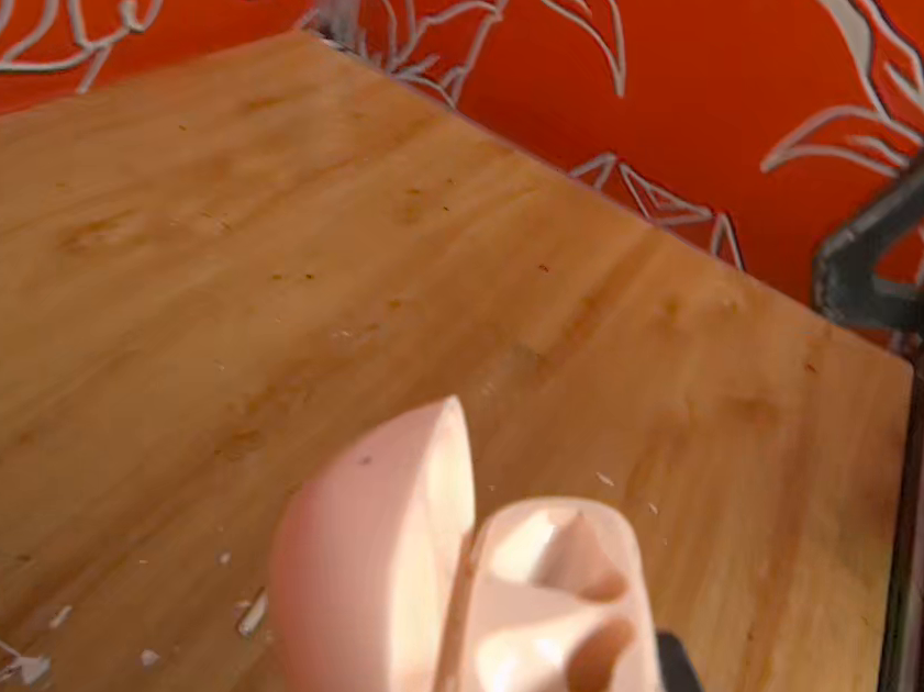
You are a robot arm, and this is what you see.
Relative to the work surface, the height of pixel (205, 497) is zero millimetres.
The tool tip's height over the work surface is two hundred sixty-three millimetres.
